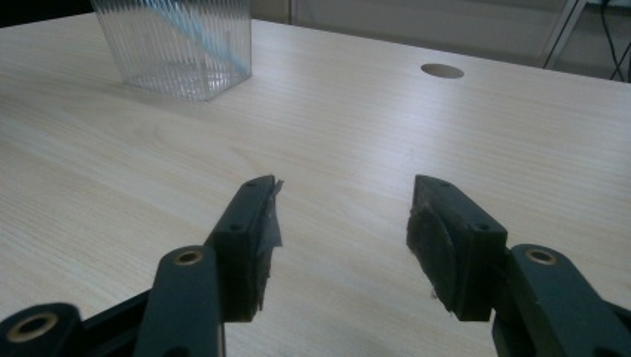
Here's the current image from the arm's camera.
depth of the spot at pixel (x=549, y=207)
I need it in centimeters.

19.8 cm.

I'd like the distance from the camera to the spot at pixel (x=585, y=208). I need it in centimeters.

19.9 cm.

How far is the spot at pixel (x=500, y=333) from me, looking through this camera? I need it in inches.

2.7 in.

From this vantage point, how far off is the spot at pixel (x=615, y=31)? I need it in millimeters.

1132 mm.

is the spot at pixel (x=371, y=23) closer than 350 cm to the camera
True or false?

True.

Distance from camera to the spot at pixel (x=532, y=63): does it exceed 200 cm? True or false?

False.

